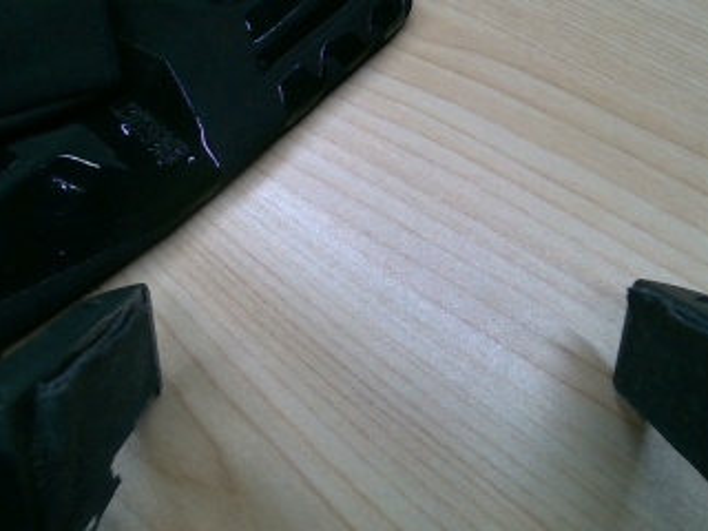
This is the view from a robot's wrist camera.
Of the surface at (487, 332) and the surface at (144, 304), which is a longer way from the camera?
the surface at (487, 332)
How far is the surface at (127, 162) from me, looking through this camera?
approx. 10.7 cm
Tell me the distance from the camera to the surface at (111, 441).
approx. 6.9 cm
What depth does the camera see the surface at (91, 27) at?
approx. 10.9 cm
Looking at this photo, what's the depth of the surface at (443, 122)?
approx. 13.1 cm
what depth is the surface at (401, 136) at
approx. 12.9 cm
